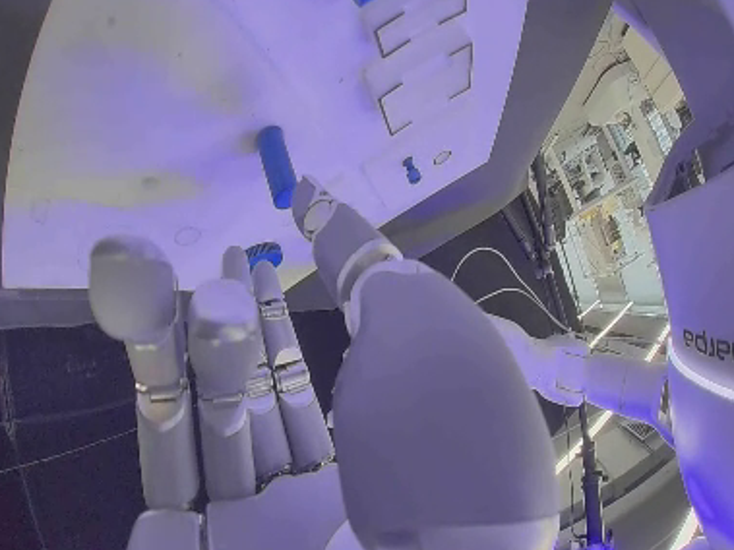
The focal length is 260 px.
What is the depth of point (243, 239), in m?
0.239
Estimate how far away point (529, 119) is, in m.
0.255
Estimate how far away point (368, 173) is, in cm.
24.1
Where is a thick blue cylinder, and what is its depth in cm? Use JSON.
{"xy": [281, 179], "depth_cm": 13.0}
